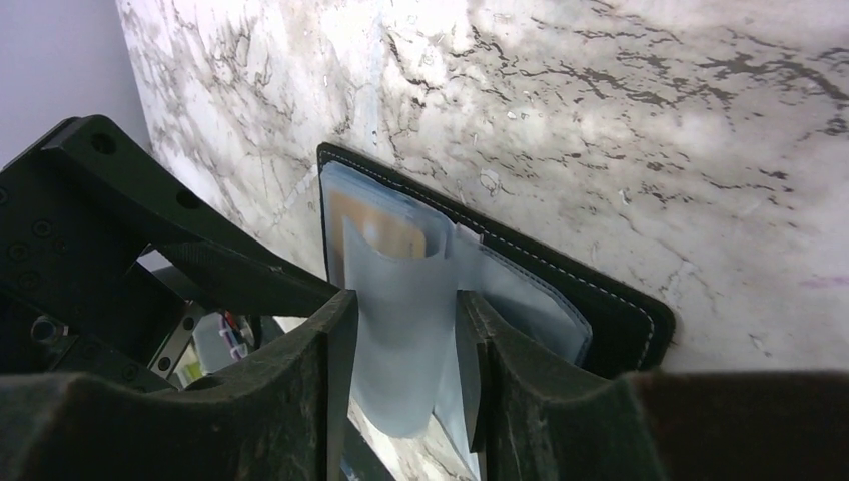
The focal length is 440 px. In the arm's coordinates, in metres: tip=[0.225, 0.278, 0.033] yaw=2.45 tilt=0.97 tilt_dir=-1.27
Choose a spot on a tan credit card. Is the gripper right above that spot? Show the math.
Tan credit card: at (390, 234)
Where the gripper would land: (407, 296)
Gap right in the image: about -0.018 m
Gap up in the image: about 0.015 m
Image right, in the arm's axes = (cos(yaw), sin(yaw)) = (cos(2.45), sin(2.45)) = (-0.770, 0.638)
Image up, in the arm's axes = (-sin(yaw), cos(yaw)) = (-0.638, -0.770)
Move = gap right * image right + gap up * image up = -0.018 * (-0.770, 0.638) + 0.015 * (-0.638, -0.770) = (0.004, -0.023) m
Goal = tip + move = (0.225, 0.278) + (0.004, -0.023) = (0.229, 0.255) m
Distance to move = sqrt(0.004^2 + (-0.023)^2) = 0.023 m
Lined up (within 0.02 m)? 0.023 >= 0.02, so no
